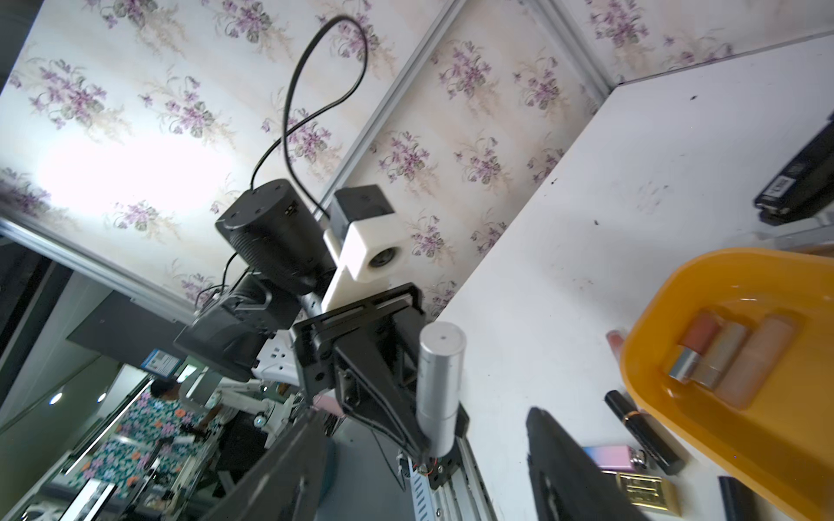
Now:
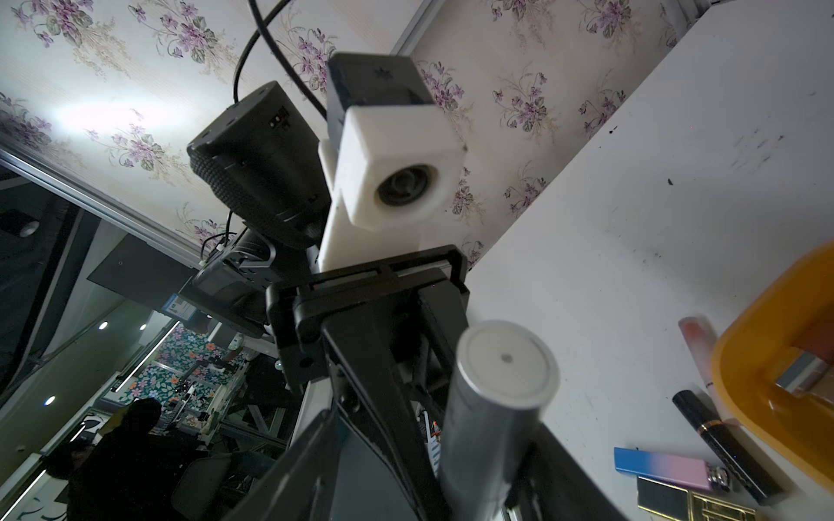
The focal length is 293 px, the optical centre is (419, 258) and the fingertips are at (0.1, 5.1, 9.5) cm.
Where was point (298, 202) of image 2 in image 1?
[300, 262]
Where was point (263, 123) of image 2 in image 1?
[281, 211]
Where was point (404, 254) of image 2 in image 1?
[378, 293]
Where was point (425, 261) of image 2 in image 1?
[393, 295]
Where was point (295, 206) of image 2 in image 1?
[297, 265]
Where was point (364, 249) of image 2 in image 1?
[356, 294]
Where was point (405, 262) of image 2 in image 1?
[381, 298]
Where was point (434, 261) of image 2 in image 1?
[400, 295]
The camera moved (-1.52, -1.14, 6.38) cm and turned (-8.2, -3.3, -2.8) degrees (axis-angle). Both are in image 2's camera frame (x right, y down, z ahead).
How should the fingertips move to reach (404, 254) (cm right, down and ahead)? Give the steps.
Match in image 1: (378, 293)
Lens distortion: small
With the camera's turn undone = (378, 293) rotated by (8.2, 3.3, 2.8) degrees = (395, 249)
Parallax in x = 395 − 404 = -9 px, too small to triangulate
Depth by eye ≈ 14.5 cm
Right of the camera = (x − centre x) × depth / focal length = (404 − 419) × 14.5 / 293 = -0.7 cm
Down from the camera = (y − centre y) × depth / focal length = (254 − 258) × 14.5 / 293 = -0.2 cm
From the fingertips = (right, down, depth) − fingertips = (-0.7, -0.2, 14.5) − (0.1, 5.1, 9.5) = (-0.8, -5.3, 5.0) cm
Between the fingers? no
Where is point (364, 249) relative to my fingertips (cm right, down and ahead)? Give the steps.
Match in image 1: (356, 294)
Lens distortion: small, but non-square pixels can throw off triangulation
Depth by eye ≈ 13.3 cm
Right of the camera = (x − centre x) × depth / focal length = (364 − 419) × 13.3 / 293 = -2.5 cm
Down from the camera = (y − centre y) × depth / focal length = (249 − 258) × 13.3 / 293 = -0.4 cm
From the fingertips = (right, down, depth) − fingertips = (-2.5, -0.4, 13.3) − (0.1, 5.1, 9.5) = (-2.6, -5.5, 3.8) cm
Between the fingers? no
